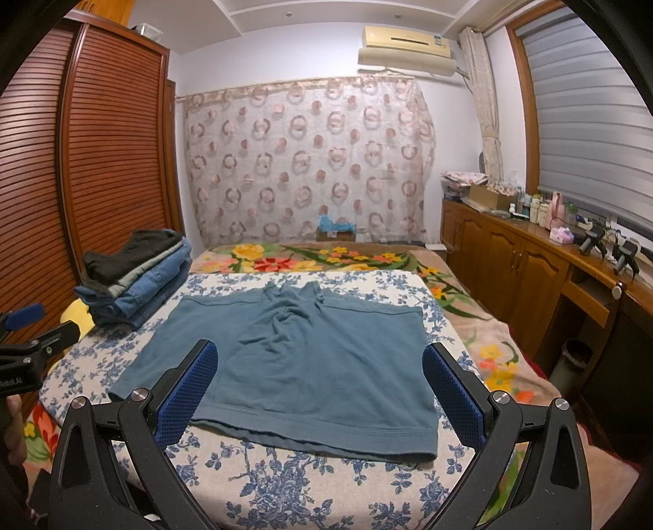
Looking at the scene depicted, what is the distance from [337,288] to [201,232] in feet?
7.244

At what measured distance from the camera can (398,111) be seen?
1.779 metres

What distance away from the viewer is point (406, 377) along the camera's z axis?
0.879ft

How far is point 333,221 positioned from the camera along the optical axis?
86.95 inches

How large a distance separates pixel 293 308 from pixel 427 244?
82.99 inches

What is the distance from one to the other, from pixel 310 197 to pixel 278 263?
3.310ft

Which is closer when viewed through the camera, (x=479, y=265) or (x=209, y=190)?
(x=479, y=265)

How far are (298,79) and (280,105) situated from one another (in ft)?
0.981

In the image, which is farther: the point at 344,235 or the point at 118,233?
the point at 344,235

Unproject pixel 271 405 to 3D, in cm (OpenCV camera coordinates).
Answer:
(-5.3, 14.7, 24.1)

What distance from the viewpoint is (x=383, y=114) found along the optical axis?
1805 millimetres

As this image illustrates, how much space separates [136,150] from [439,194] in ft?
7.662

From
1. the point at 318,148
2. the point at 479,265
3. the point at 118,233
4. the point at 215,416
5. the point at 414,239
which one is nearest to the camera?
the point at 215,416

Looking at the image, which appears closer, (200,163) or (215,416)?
(215,416)

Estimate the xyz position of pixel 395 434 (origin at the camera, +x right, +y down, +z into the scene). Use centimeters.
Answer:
(7.3, 15.8, 19.5)

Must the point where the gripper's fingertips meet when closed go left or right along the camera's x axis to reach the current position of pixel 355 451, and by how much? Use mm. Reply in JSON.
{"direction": "right", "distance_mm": 32}

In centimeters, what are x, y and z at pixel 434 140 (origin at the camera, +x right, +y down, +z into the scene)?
(102.9, -115.7, 186.3)

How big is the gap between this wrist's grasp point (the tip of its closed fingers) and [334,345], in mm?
212

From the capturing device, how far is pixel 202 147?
77.06 inches

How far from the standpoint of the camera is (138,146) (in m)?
0.917

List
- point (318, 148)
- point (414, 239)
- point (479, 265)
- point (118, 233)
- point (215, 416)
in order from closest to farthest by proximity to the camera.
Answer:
point (215, 416) < point (118, 233) < point (479, 265) < point (318, 148) < point (414, 239)

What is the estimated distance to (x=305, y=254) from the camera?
145.6 centimetres

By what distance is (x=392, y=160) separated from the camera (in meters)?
1.950

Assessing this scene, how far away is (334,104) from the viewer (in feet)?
5.913

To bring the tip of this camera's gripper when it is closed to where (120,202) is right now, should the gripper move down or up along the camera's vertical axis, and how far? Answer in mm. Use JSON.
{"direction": "up", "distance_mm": 350}

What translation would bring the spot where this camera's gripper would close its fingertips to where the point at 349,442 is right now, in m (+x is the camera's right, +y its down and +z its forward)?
(0.027, 0.126, 0.066)

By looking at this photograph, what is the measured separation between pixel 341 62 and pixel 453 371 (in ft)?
7.932
